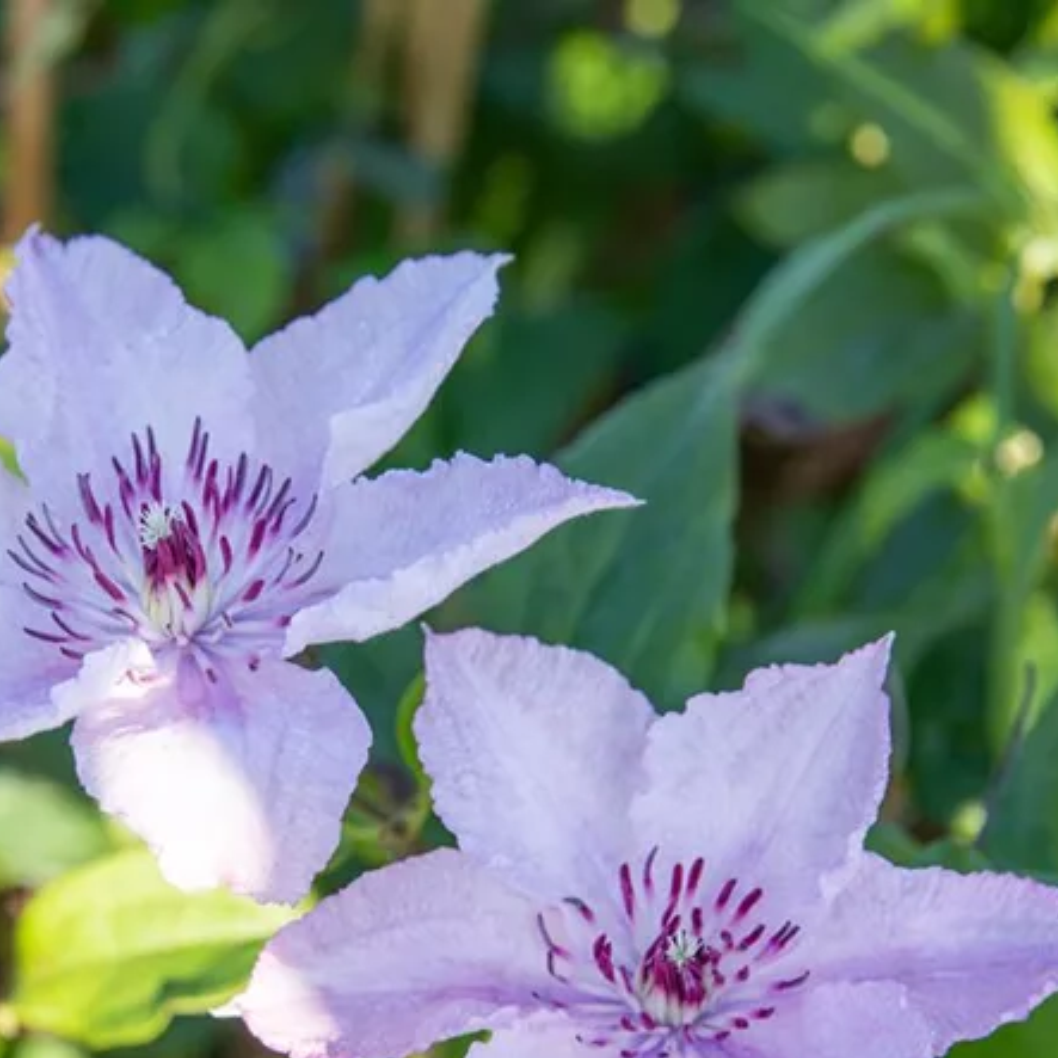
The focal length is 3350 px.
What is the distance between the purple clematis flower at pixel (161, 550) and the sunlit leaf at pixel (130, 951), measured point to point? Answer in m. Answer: They're about 0.066 m apart.
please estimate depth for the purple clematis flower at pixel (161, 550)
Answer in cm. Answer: The purple clematis flower at pixel (161, 550) sits about 43.3 cm away.
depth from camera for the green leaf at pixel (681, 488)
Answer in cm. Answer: Estimated at 47.0 cm.
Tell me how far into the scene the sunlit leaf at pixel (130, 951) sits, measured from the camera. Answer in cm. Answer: Approximately 47.1 cm.
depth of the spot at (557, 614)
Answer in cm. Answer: Roughly 46.8 cm.
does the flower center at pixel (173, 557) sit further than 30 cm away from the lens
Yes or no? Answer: yes
